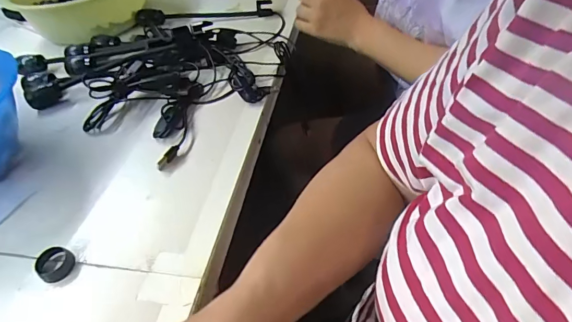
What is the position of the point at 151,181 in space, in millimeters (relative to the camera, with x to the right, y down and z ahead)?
(-137, 20, 397)

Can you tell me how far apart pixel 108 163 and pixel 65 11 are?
319 millimetres

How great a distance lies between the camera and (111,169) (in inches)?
16.41

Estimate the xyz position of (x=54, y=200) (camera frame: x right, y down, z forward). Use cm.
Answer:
(-23.4, 4.0, 39.4)

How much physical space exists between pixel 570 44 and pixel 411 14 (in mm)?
331

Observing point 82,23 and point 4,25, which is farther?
point 4,25

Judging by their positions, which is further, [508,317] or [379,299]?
[379,299]

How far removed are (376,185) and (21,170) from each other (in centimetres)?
38.2

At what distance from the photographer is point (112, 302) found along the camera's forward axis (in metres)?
0.30

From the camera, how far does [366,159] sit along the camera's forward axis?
0.34m

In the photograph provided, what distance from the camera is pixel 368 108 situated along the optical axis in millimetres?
798

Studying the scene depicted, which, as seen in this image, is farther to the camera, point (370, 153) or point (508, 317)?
point (370, 153)

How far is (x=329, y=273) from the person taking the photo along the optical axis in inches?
10.78

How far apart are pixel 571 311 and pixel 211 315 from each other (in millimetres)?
168

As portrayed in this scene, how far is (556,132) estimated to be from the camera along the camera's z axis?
178 millimetres

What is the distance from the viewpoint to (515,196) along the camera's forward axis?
188mm

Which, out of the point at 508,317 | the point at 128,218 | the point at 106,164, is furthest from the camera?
the point at 106,164

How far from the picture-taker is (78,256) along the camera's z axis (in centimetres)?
33.5

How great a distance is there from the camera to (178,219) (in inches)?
14.10

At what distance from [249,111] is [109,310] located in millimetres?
262

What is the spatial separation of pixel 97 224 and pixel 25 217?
7.9 centimetres

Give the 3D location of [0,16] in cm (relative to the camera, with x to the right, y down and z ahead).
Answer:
(-53.0, -26.7, 72.3)

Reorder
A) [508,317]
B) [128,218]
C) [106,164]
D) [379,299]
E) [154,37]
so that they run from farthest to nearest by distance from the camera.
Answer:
[154,37], [106,164], [128,218], [379,299], [508,317]
